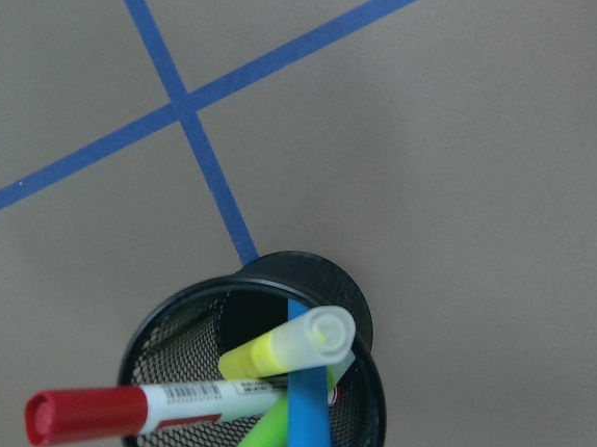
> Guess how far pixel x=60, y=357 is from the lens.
10.6 inches
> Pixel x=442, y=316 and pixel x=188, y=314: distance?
4.9 inches
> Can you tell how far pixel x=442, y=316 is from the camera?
9.3 inches
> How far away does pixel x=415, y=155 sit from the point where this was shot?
9.2 inches
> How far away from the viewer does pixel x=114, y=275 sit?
10.3 inches
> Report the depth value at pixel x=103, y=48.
10.0 inches
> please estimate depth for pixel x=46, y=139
10.3 inches
